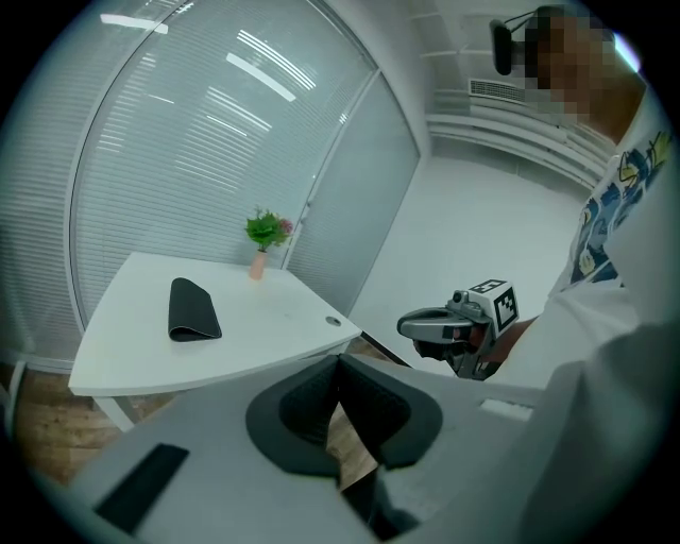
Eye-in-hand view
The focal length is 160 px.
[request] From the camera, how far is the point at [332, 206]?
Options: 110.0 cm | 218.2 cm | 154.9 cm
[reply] 110.0 cm
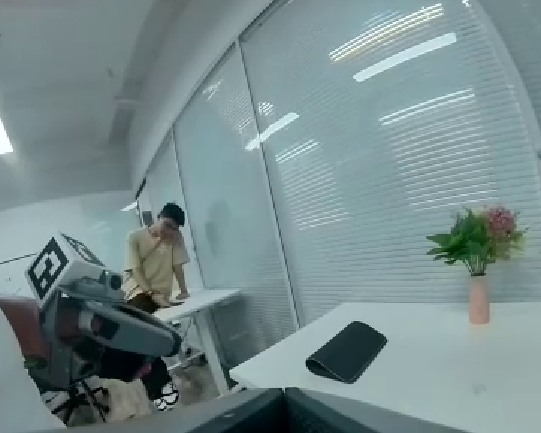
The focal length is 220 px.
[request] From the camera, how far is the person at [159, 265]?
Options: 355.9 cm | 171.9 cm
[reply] 171.9 cm
